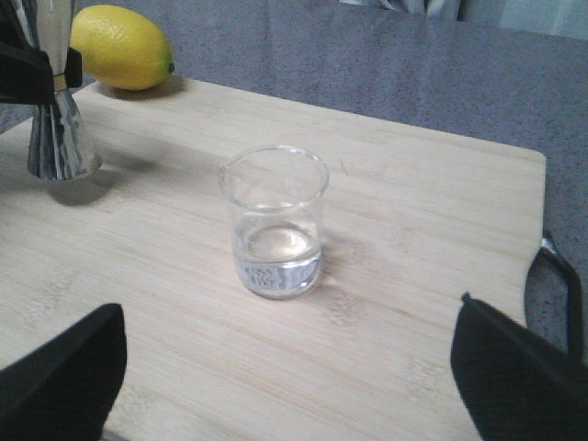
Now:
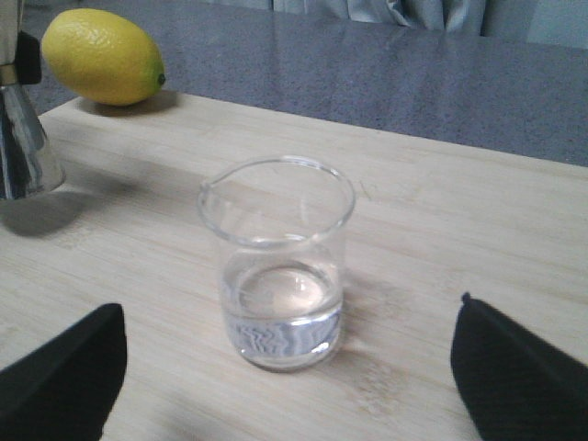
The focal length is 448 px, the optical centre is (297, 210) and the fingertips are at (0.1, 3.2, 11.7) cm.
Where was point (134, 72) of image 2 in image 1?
[148, 62]
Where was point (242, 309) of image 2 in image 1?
[249, 254]
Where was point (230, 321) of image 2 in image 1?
[240, 264]
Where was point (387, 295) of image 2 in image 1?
[354, 247]
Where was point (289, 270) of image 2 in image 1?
[282, 228]
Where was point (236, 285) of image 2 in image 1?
[245, 238]
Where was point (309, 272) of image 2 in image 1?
[296, 230]
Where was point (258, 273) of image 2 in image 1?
[260, 230]
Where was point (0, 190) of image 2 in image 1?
[53, 173]
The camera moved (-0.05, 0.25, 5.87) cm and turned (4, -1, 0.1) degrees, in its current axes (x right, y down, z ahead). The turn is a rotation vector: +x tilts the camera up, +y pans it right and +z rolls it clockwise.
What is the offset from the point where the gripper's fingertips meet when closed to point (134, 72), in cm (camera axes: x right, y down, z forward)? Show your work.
In image 1: (148, 62)
Lens distortion: small
With the camera's turn undone = (148, 62) rotated by (-4, 1, -0.1) degrees = (159, 97)
Disparity in x = 159 - 134 = 25 px
Pixels from centre = 159 - 297 = -138 px
Depth = (focal length · move right - pixels from centre · move ahead) / disparity = (448 · (-0.05) - (-138) · 5.87) / 25 = (-22.4 - (-810.06)) / 25 = 787.66 / 25 = 31.5 cm
Right of the camera ≈ -11.3 cm
Down from the camera ≈ -9.6 cm
Offset = (right, down, depth) - fingertips = (-11.3, -9.6, 31.5) - (0.1, 3.2, 11.7) = (-11.4, -12.8, 19.8) cm
Between the fingers? no
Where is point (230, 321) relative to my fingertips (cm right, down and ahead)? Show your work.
In image 1: (240, 264)
Lens distortion: small
With the camera's turn undone = (240, 264) rotated by (-4, 1, -0.1) degrees = (247, 296)
Disparity in y = 296 - 321 = -25 px
Pixels from centre = 296 - 210 = 86 px
Depth = (focal length · move down - pixels from centre · move ahead) / disparity = (448 · 0.25 - 86 · 5.87) / (-25) = (112 - 504.82) / (-25) = -392.82 / (-25) = 15.7 cm
Right of the camera = (x - centre x) · depth / focal length = (230 - 297) · 15.7 / 448 = -2.3 cm
Down from the camera = (y - centre y) · depth / focal length = (321 - 210) · 15.7 / 448 = 3.9 cm
Offset = (right, down, depth) - fingertips = (-2.3, 3.9, 15.7) - (0.1, 3.2, 11.7) = (-2.4, 0.7, 4.0) cm
Between the fingers? no
